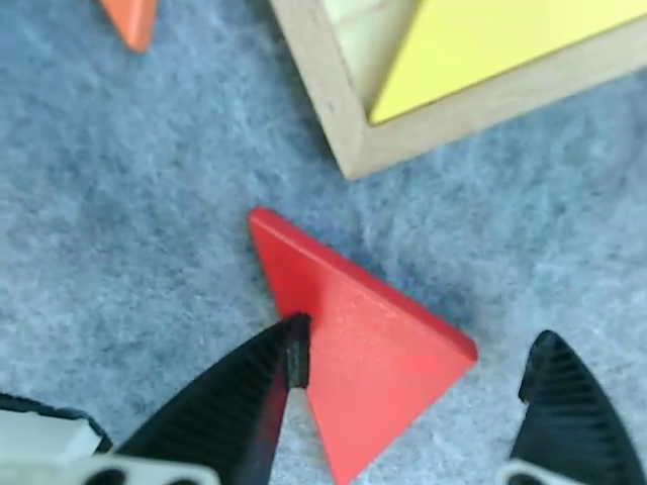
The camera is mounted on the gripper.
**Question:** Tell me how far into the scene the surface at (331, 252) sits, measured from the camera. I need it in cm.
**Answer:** Its depth is about 11.4 centimeters.

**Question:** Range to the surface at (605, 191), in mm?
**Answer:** Roughly 110 millimeters from the viewpoint.

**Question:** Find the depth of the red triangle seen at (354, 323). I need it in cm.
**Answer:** About 11.3 centimeters from the camera.

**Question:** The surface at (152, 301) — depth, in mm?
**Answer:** It's 125 millimeters away.

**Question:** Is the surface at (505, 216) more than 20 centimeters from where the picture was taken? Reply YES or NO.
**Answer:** NO

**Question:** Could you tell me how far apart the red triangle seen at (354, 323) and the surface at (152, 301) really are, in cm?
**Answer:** About 5.6 centimeters apart.

